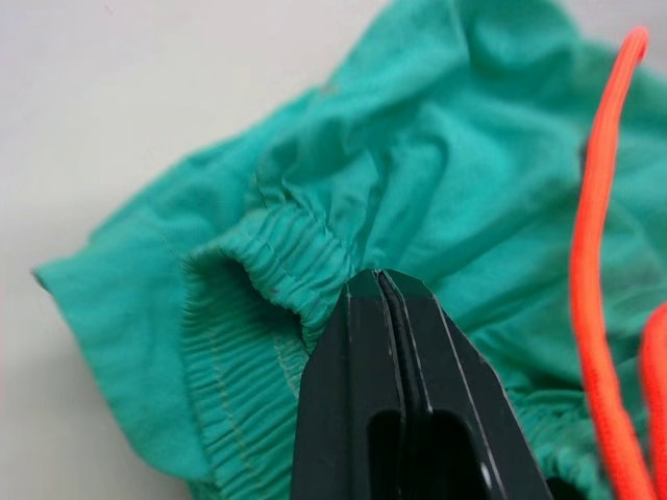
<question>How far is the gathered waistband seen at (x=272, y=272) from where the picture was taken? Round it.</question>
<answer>0.09 m.</answer>
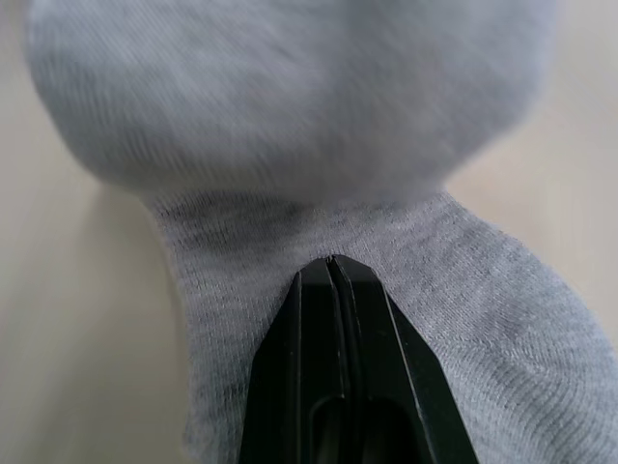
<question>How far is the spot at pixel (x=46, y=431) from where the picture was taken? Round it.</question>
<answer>0.09 m.</answer>
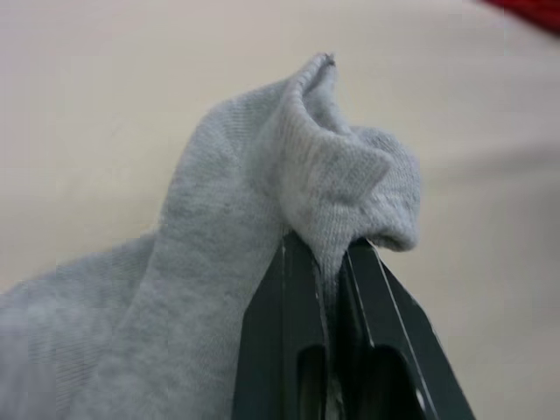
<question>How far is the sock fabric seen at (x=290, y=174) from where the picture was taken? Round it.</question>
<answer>0.09 m.</answer>
